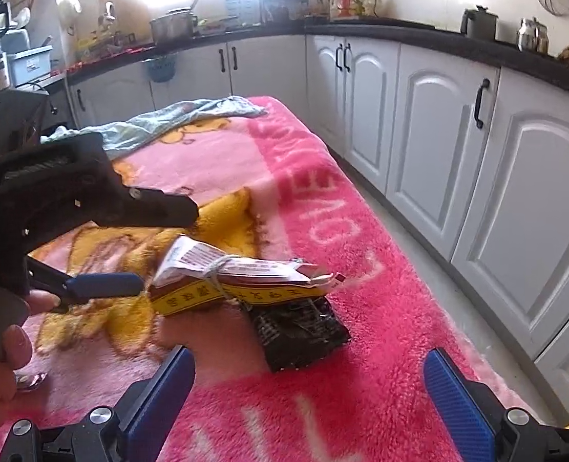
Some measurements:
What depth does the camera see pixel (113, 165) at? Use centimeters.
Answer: around 43.8 centimeters
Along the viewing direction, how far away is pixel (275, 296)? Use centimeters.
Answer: around 17.3 centimeters
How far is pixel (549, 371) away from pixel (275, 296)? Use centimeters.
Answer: around 75.4 centimeters
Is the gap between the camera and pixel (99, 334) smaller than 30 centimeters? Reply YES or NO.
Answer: YES
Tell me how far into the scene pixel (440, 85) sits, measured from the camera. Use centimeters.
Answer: around 71.3 centimeters
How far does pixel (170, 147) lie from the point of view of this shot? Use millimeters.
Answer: around 459 millimeters
